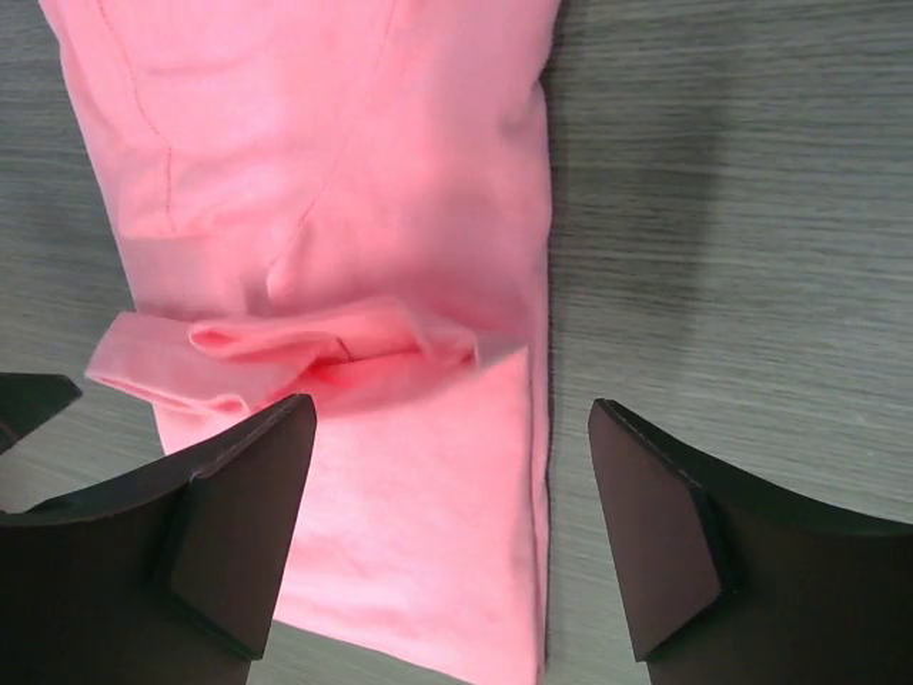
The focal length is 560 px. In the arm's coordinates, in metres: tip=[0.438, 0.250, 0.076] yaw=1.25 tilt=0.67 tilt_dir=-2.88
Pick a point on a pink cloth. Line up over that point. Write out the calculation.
Pink cloth: pixel (321, 170)
Spot straight below the gripper: (496, 363)
Error right in the picture ≈ -0.065 m
Error up in the picture ≈ 0.060 m
Picture right, in the arm's axes = (cos(yaw), sin(yaw)) = (cos(1.25), sin(1.25)) = (0.315, 0.949)
Picture up, in the arm's axes = (-sin(yaw), cos(yaw)) = (-0.949, 0.315)
Move = error right * picture right + error up * picture up = -0.065 * (0.315, 0.949) + 0.060 * (-0.949, 0.315) = (-0.077, -0.043) m
New position = tip + move = (0.438, 0.250) + (-0.077, -0.043) = (0.361, 0.207) m
Length of the move = sqrt((-0.077)^2 + (-0.043)^2) = 0.088 m
Lined up before the move (within 0.02 m)? 0.088 >= 0.02, so no
